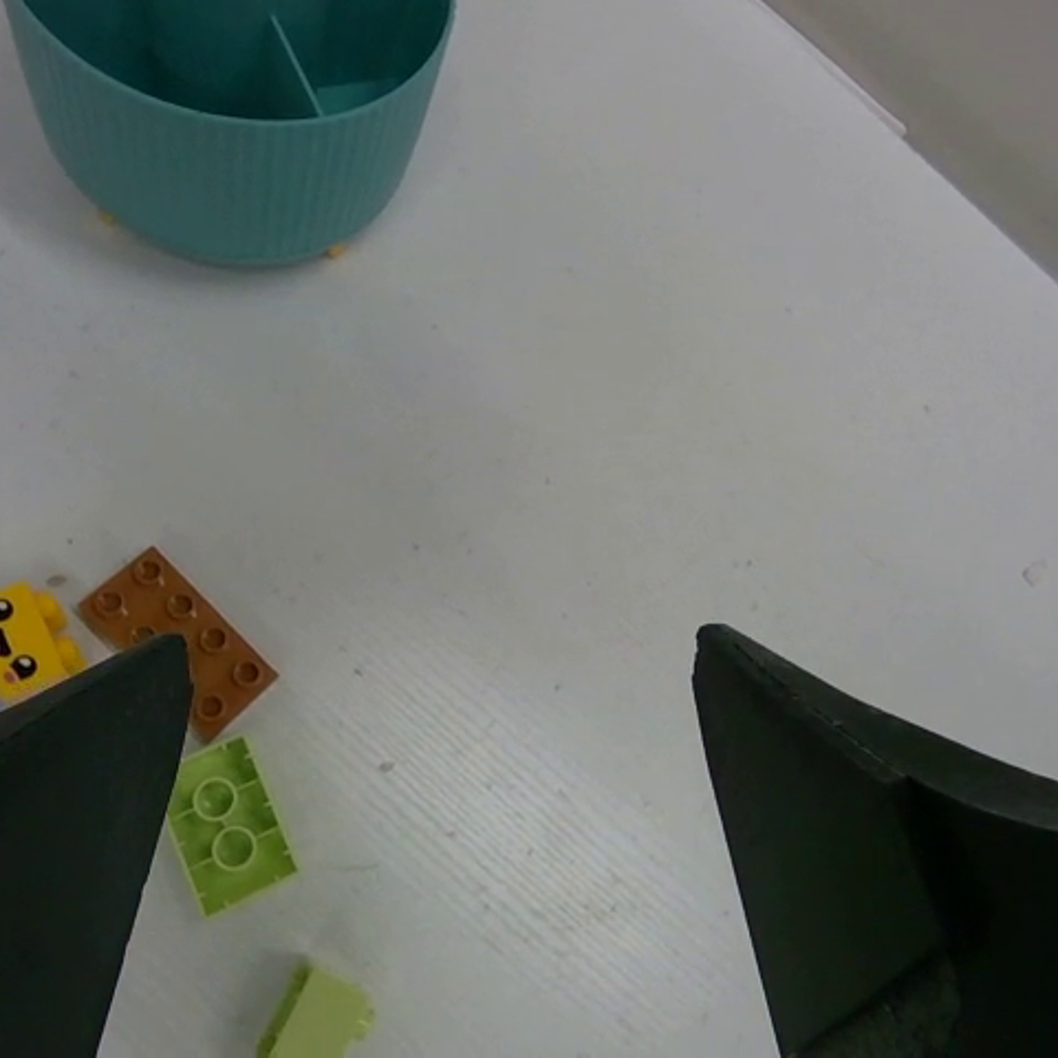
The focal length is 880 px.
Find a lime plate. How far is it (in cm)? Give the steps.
Pixel: (230, 827)
Endpoints: (196, 755), (252, 896)
Size in the image = √((252 − 196)² + (896 − 755)²) = 152 px
Actual size ≈ 4.6 cm
Depth = focal length × actual size ÷ size in the image = 880 × 4.6 ÷ 152 = 26.6 cm
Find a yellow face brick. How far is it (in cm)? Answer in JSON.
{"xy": [20, 629], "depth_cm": 25.8}
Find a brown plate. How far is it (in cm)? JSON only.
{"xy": [221, 673], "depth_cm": 29.1}
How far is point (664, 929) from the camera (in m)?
0.313
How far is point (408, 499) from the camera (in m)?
0.340
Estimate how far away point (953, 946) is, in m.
0.068
